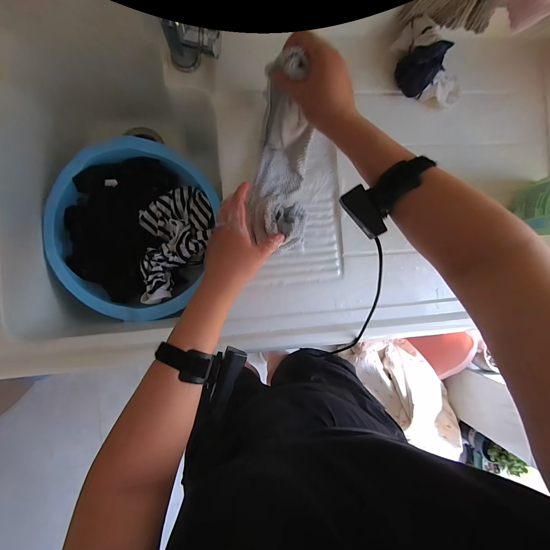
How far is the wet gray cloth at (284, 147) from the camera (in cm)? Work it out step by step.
Edge pixels: (297, 47), (280, 247)
Physical span ≈ 31.8 cm
Apparent span = √((297 − 280)² + (247 − 47)²) = 201 px
Focal length ≈ 270 px
Distance = focal length × physical span / apparent span = 270 × 31.8 / 201 = 42.7 cm
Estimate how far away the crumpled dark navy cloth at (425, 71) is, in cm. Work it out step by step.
Edge pixels: (452, 41), (402, 93)
Physical span ≈ 12.0 cm
Apparent span = √((452 − 402)² + (93 − 41)²) = 72 px
Distance = focal length × physical span / apparent span = 270 × 12.0 / 72 = 45.0 cm
